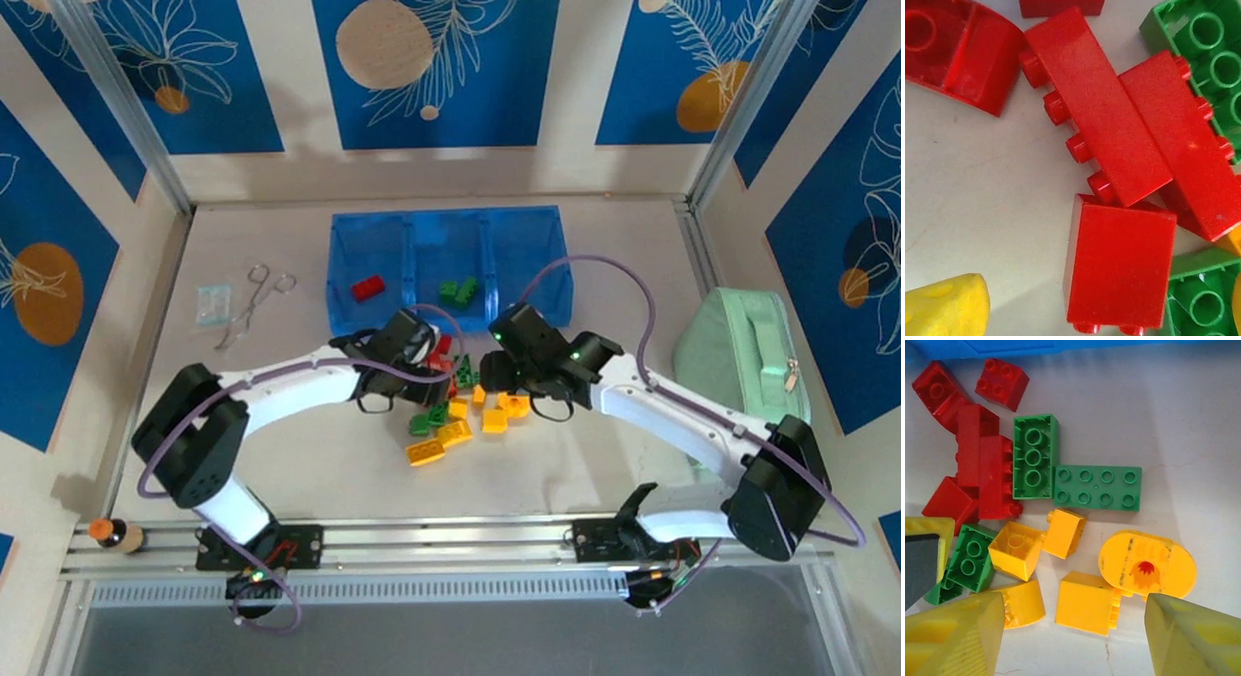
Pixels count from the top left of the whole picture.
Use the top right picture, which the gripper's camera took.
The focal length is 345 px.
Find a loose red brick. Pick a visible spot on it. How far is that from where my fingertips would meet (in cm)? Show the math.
Where the fingertips would meet: at (1110, 291), depth ~ 9.4 cm
Loose red brick: at (1118, 264), depth ~ 11.2 cm
Ahead = object depth - fingertip depth = 11.2 - 9.4 = 1.8 cm
Right of the fingertips ~ 0.3 cm
Down from the fingertips ~ -0.2 cm
Straight-line distance = sqrt(ahead**2 + right**2 + down**2) = sqrt(1.8**2 + 0.3**2 + (-0.2)**2) = 1.8 cm
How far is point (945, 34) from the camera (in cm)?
11.3
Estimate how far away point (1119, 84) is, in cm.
11.1
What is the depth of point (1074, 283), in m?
0.110
